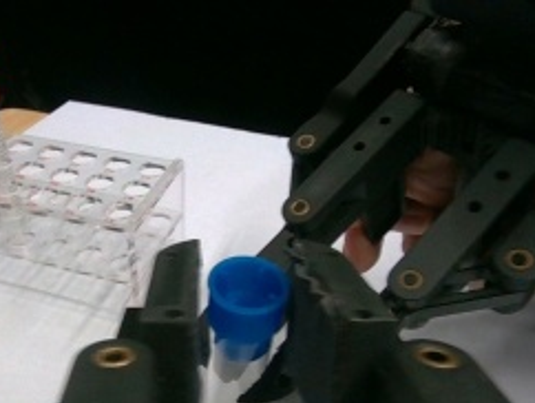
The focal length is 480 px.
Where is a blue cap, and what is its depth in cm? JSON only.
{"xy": [248, 282], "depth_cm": 9.7}
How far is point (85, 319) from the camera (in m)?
0.298
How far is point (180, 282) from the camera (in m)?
0.085
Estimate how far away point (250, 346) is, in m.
0.097
